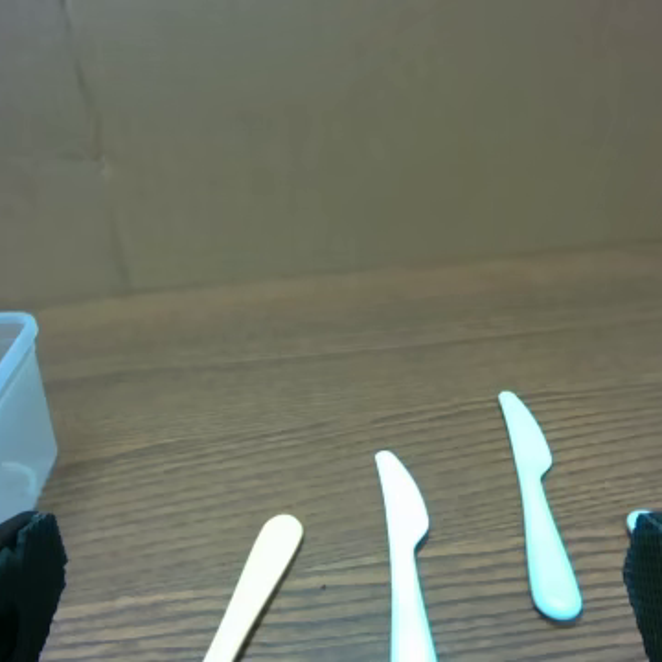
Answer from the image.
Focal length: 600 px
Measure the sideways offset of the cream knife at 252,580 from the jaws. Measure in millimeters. 42 millimeters left
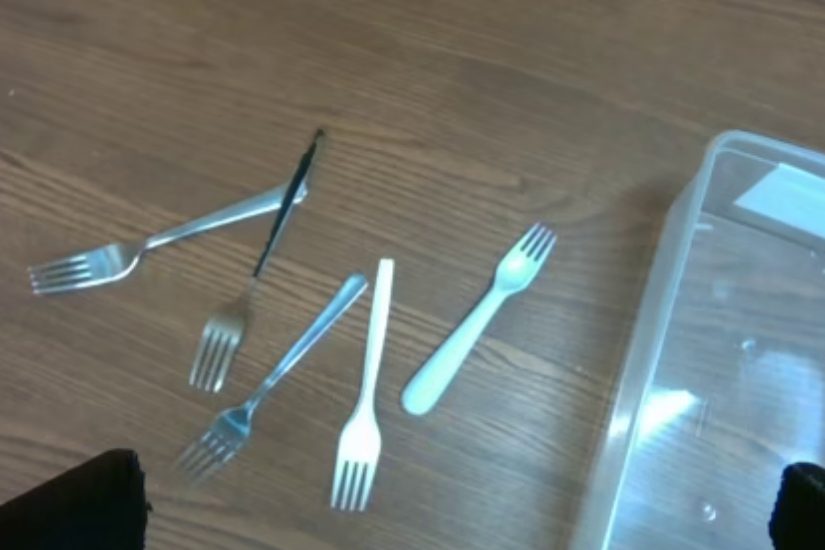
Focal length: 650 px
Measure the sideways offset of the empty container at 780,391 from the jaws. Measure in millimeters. 225 millimeters right
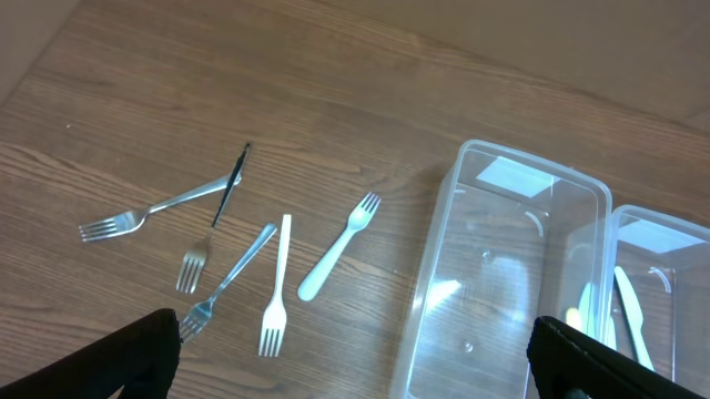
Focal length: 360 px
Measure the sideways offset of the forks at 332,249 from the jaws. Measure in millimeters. 30 millimeters left
